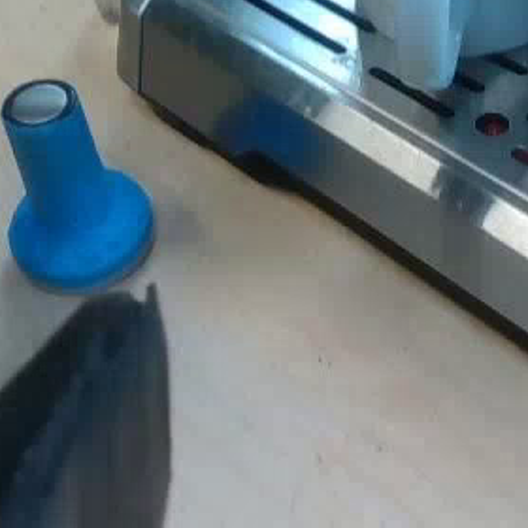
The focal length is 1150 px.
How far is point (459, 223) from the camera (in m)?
0.35
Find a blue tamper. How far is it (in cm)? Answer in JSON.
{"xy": [82, 234], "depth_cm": 39.5}
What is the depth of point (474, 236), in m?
0.35
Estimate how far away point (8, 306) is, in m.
0.40
